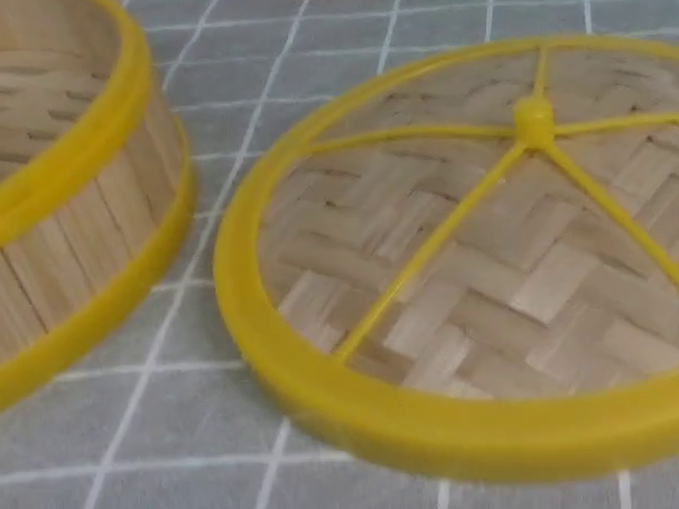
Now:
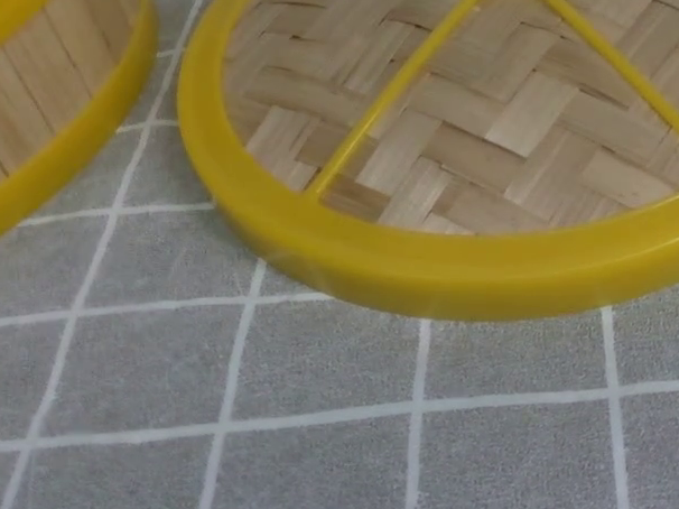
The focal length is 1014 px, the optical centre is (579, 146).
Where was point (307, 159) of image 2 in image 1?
[336, 322]
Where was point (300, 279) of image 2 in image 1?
[324, 439]
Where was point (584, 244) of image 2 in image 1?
[603, 411]
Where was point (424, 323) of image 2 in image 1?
[443, 486]
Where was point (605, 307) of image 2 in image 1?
[623, 473]
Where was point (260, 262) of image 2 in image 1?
[285, 421]
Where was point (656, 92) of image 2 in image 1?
[673, 261]
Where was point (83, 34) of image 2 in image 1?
[130, 197]
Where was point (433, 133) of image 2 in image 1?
[458, 300]
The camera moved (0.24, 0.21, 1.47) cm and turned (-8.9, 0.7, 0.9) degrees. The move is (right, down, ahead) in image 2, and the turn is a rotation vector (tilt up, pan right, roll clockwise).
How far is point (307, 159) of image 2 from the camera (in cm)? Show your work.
In image 1: (336, 322)
Lens distortion: small
Corrected for the turn = (336, 322) rotated by (8.9, -0.7, -0.9) degrees = (328, 167)
Parallax in x = 328 - 307 = 21 px
Pixels from centre = 328 - 579 = -251 px
Depth = (focal length * move right - pixels from centre * move ahead) / parallax = (1014 * 0.24 - (-251) * 1.47) / 21 = (243.36 - (-368.97)) / 21 = 612.33 / 21 = 29.2 cm
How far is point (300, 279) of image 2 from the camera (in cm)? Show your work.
In image 1: (324, 439)
Lens distortion: small
Corrected for the turn = (324, 439) rotated by (8.9, -0.7, -0.9) degrees = (322, 279)
Parallax in x = 322 - 300 = 22 px
Pixels from centre = 322 - 579 = -257 px
Depth = (focal length * move right - pixels from centre * move ahead) / parallax = (1014 * 0.24 - (-257) * 1.47) / 22 = (243.36 - (-377.79)) / 22 = 621.15 / 22 = 28.2 cm
